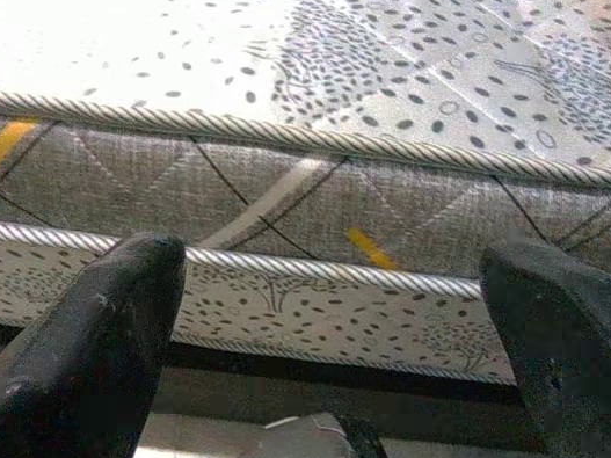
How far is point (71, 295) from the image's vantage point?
69mm

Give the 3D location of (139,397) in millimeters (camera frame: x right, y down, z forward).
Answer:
(-27, 28, 78)

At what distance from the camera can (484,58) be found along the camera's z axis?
0.888 ft

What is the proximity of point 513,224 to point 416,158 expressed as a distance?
54mm

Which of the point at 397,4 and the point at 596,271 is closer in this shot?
the point at 596,271

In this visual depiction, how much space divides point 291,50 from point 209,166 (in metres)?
0.08

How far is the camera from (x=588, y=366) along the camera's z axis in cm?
6.6

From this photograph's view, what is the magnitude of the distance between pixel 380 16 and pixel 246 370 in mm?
275

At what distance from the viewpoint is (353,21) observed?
27.8cm

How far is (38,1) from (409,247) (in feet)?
0.79

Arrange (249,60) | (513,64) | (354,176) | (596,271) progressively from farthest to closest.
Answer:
(513,64), (249,60), (354,176), (596,271)

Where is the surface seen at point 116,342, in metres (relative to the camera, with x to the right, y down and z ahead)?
(-0.027, 0.016, 0.068)

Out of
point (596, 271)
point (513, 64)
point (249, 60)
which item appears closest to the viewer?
point (596, 271)

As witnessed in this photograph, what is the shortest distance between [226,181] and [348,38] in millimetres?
116

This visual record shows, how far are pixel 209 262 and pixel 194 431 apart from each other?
0.36 meters

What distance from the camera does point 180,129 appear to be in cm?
21.2

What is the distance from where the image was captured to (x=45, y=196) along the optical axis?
0.23m

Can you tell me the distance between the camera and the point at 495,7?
0.32 meters

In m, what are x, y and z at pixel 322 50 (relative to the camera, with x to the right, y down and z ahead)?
(0.010, -0.096, 0.255)

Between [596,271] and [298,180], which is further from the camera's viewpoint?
[298,180]

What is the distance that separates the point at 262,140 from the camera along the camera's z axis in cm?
21.1

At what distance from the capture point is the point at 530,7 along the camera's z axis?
0.32 metres

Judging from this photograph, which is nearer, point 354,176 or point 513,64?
point 354,176
